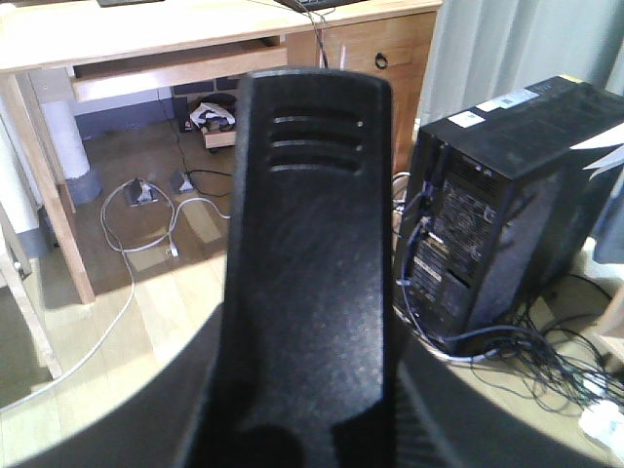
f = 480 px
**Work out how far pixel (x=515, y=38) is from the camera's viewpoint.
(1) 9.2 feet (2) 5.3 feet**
2

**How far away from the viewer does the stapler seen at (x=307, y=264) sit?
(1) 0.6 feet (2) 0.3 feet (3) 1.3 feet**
2

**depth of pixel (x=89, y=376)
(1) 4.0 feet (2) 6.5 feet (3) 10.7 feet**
1

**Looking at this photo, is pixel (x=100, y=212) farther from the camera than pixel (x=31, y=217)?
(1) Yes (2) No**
1

